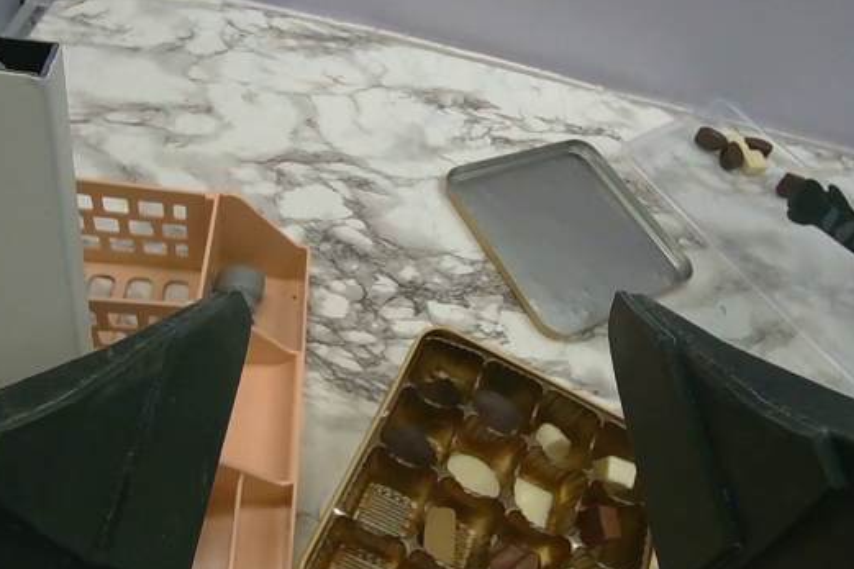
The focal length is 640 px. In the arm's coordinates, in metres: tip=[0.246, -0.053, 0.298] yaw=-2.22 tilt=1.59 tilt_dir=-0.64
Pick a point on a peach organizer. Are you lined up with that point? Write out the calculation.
Peach organizer: at (158, 245)
Where the gripper would land if it went straight down: (310, 561)
Gap right in the image ≈ -0.127 m
Gap up in the image ≈ 0.191 m
Image right, in the arm's axes = (cos(yaw), sin(yaw)) = (cos(-2.22), sin(-2.22)) = (-0.605, -0.797)
Image up, in the arm's axes = (-sin(yaw), cos(yaw)) = (0.797, -0.605)
Move = gap right × image right + gap up × image up = -0.127 × (-0.605, -0.797) + 0.191 × (0.797, -0.605) = (0.229, -0.014) m
New position = tip + move = (0.246, -0.053) + (0.229, -0.014) = (0.475, -0.067) m
Length of the move = √(0.229² + (-0.014)²) = 0.229 m
Lined up (within 0.02 m)? 0.229 ≥ 0.02, so no
